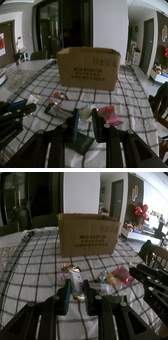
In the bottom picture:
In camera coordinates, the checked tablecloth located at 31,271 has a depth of 24.8 centimetres.
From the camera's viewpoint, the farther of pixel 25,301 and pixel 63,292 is pixel 25,301.
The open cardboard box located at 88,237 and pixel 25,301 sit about 29.1 centimetres from each other.
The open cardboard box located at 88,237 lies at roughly 28.7 centimetres from the camera.
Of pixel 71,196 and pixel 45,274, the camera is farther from pixel 71,196.
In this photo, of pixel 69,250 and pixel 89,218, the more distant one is pixel 89,218.
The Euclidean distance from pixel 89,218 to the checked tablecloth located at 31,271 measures 35.2 centimetres.
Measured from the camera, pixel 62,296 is 7.3 centimetres away.
